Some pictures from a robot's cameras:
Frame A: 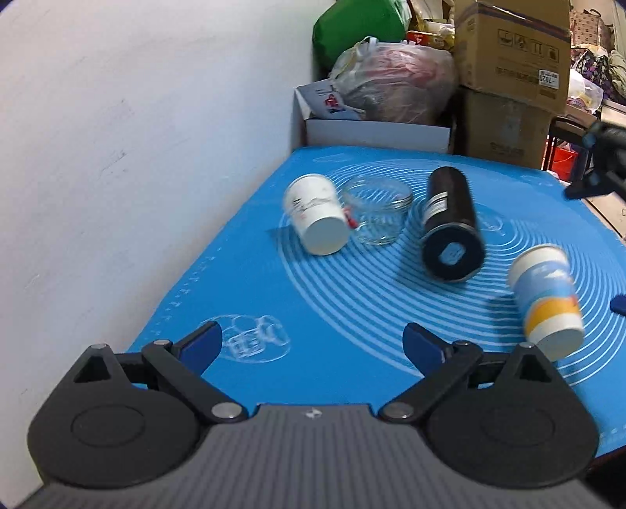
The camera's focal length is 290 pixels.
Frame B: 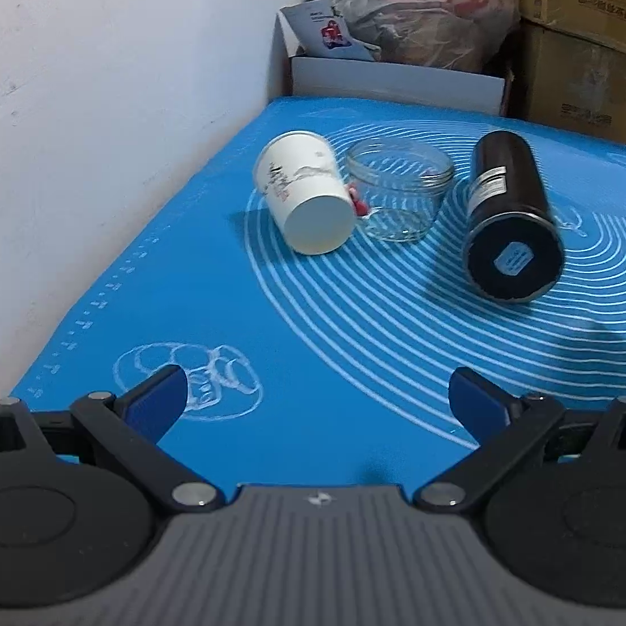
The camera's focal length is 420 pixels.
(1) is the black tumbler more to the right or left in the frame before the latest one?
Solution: right
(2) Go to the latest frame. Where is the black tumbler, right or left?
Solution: right
